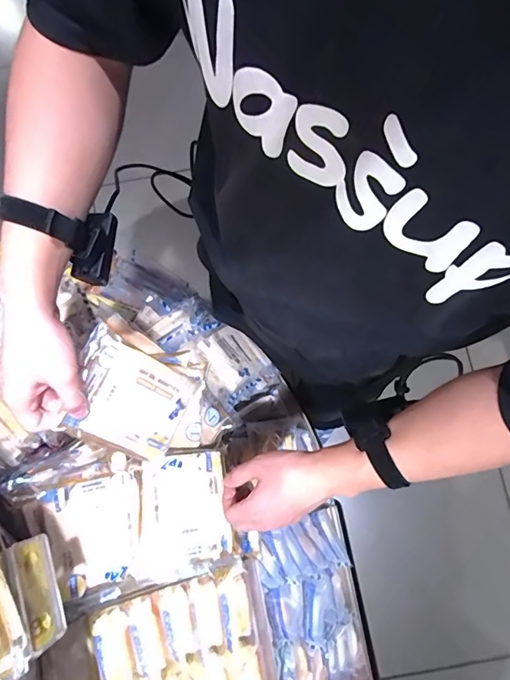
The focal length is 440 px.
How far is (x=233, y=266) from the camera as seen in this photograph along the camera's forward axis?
17.09 inches

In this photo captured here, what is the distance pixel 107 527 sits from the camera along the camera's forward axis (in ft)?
1.543

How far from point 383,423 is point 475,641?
1404mm

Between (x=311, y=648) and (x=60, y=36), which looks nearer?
(x=60, y=36)

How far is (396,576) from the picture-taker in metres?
1.608

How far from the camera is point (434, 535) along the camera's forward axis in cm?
165.1

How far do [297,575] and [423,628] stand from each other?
1049 mm

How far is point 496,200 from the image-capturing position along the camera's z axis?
207mm

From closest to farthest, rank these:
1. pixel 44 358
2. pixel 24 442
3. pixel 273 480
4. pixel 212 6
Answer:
pixel 212 6 < pixel 44 358 < pixel 273 480 < pixel 24 442

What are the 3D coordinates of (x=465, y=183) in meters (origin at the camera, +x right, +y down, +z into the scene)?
(0.100, -0.074, 0.210)

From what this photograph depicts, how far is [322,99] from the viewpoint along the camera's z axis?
0.228 metres

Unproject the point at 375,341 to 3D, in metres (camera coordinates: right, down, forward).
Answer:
(0.117, 0.002, 0.418)

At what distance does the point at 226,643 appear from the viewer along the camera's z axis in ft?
1.696

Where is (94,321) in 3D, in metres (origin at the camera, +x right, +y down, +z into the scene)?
(-0.214, -0.023, 0.586)

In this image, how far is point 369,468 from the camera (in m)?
0.404

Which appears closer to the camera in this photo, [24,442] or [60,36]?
[60,36]

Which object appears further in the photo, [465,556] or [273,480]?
[465,556]

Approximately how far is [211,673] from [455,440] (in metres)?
0.422

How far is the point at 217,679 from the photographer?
513 mm

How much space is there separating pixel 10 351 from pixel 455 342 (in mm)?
406

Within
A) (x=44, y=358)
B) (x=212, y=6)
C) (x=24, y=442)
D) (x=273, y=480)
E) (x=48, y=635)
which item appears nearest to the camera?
(x=212, y=6)

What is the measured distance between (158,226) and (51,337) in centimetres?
138.8

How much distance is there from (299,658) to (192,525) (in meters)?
0.409
